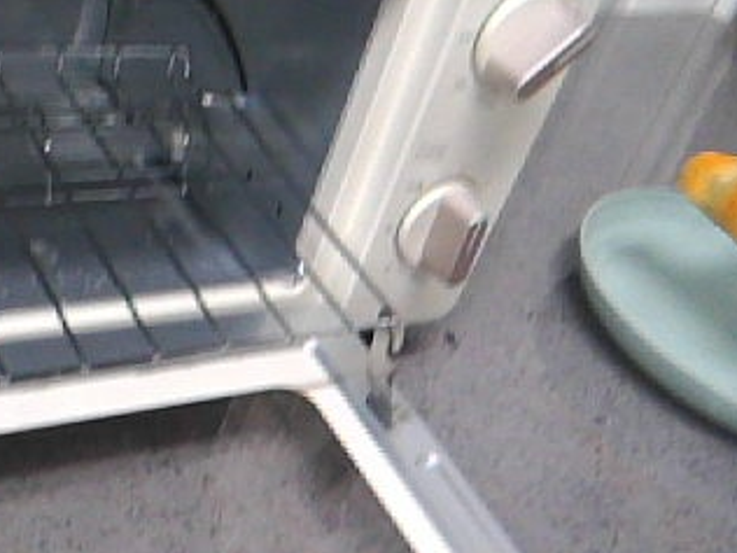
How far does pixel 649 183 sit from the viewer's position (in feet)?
2.299

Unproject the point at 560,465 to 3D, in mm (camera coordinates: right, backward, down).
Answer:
(76, -466, 76)

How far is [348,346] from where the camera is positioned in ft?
1.397

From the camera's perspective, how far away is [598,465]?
0.473 m

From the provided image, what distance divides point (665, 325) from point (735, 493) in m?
0.105

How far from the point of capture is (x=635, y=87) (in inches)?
31.90

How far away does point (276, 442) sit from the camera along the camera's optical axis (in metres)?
0.416

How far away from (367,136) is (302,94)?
0.051 meters

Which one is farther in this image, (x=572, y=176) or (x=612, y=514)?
(x=572, y=176)

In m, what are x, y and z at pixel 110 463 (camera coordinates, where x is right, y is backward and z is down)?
(-0.088, -0.385, 0.064)

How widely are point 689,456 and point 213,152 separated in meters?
0.240

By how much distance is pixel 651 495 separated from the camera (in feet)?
1.537

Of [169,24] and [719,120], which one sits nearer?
[169,24]

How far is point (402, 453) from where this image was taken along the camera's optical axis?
392 millimetres

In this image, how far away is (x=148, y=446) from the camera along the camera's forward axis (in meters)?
0.396

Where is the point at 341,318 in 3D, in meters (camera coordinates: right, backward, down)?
(-0.010, -0.427, 0.016)

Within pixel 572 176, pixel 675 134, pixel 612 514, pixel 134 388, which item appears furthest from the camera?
pixel 675 134

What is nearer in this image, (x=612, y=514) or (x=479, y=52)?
(x=479, y=52)

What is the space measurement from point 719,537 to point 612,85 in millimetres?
415

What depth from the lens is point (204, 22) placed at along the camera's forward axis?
486mm

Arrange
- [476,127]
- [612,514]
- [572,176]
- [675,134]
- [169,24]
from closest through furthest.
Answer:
[476,127]
[612,514]
[169,24]
[572,176]
[675,134]

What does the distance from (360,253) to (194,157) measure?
0.424 feet

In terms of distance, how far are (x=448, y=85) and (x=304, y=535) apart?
0.158m
